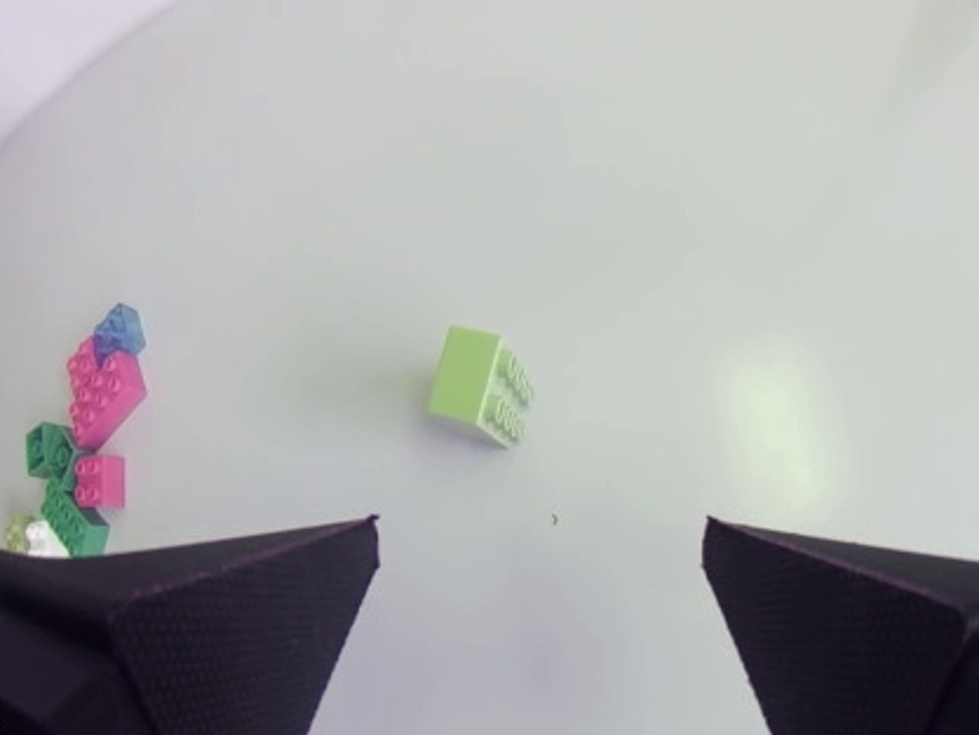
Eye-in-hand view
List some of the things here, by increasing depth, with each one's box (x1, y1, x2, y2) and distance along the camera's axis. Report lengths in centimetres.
- light green toy brick: [427, 326, 533, 446]; 17.3 cm
- pink toy brick: [68, 338, 146, 451]; 24.2 cm
- blue toy brick: [94, 303, 146, 364]; 25.3 cm

